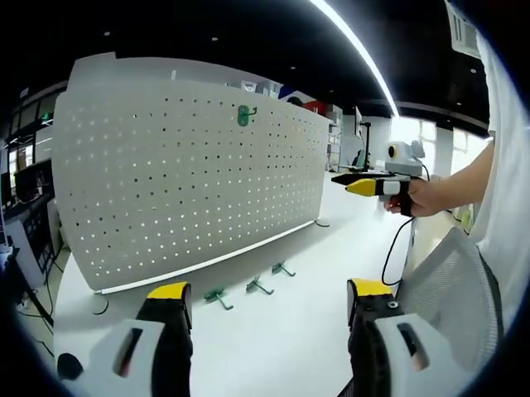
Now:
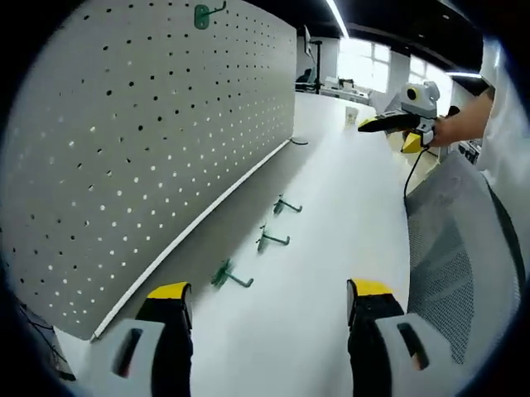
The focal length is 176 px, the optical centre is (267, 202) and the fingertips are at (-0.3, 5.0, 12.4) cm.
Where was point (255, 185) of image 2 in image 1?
[266, 250]
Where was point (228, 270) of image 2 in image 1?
[219, 295]
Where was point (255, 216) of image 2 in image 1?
[255, 270]
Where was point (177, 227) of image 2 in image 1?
[188, 261]
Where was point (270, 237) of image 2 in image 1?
[259, 286]
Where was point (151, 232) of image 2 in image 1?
[168, 255]
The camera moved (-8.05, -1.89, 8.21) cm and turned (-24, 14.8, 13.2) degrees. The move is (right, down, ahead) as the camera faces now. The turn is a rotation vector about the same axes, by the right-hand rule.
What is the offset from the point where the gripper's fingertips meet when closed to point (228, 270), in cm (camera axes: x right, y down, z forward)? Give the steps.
In image 1: (219, 295)
Lens distortion: too large to triangulate
Depth ≈ 21.5 cm
Right of the camera ≈ -5.2 cm
Down from the camera ≈ 9.0 cm
From the fingertips = (right, down, depth) - fingertips = (-5.2, 9.0, 21.5) - (-0.3, 5.0, 12.4) = (-4.9, 4.0, 9.1) cm
Between the fingers? no
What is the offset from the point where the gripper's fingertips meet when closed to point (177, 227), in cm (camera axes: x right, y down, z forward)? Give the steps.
In image 1: (188, 261)
Lens distortion: too large to triangulate
Depth ≈ 23.8 cm
Right of the camera ≈ -13.6 cm
Down from the camera ≈ 3.8 cm
From the fingertips = (right, down, depth) - fingertips = (-13.6, 3.8, 23.8) - (-0.3, 5.0, 12.4) = (-13.3, -1.2, 11.4) cm
Between the fingers? no
